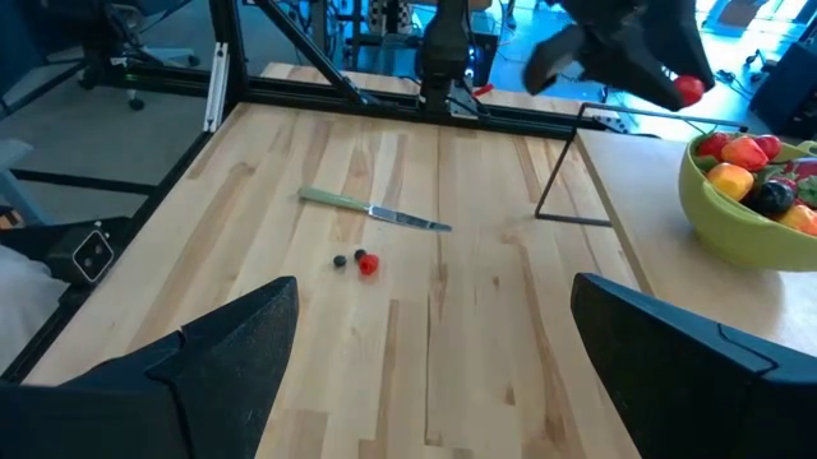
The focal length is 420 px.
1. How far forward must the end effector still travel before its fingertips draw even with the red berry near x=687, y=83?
231 mm
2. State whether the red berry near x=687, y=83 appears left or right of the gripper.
right
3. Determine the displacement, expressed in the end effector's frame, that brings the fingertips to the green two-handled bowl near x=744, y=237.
239 mm right, 58 mm down and 186 mm forward
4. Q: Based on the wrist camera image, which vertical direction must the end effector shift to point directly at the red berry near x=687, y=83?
up
